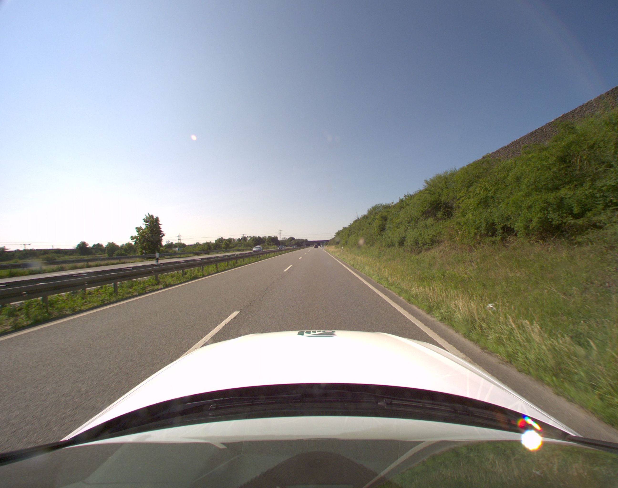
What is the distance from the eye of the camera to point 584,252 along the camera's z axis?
590 cm

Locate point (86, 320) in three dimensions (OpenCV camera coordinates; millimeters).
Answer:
(-4836, 1634, 4925)

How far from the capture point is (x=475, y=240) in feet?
33.2

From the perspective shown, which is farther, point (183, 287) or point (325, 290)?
point (183, 287)

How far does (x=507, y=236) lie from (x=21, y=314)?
15282 millimetres

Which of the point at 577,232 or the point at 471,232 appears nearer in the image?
the point at 577,232

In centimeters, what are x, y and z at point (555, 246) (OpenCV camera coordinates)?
(724, 10, 690)

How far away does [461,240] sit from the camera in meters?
10.6

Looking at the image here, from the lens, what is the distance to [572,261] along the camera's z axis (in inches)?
234

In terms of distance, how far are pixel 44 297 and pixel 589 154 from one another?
1563 centimetres

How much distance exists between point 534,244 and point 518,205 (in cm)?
165

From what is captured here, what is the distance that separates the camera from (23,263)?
1481cm

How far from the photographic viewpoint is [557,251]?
6.68 m

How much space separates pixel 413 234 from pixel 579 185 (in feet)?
32.2

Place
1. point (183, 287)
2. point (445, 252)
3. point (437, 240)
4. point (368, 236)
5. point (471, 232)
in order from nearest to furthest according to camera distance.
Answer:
point (183, 287)
point (471, 232)
point (445, 252)
point (437, 240)
point (368, 236)

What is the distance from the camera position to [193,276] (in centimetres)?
1142

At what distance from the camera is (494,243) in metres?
9.47

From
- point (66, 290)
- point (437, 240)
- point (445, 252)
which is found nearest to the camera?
point (66, 290)

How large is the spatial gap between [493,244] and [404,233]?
8.81 meters

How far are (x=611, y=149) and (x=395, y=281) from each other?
6166mm

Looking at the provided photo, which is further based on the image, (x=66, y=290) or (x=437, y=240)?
(x=437, y=240)

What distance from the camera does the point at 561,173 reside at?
7.32m

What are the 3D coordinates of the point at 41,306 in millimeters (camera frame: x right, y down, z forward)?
(-6782, 1560, 5769)
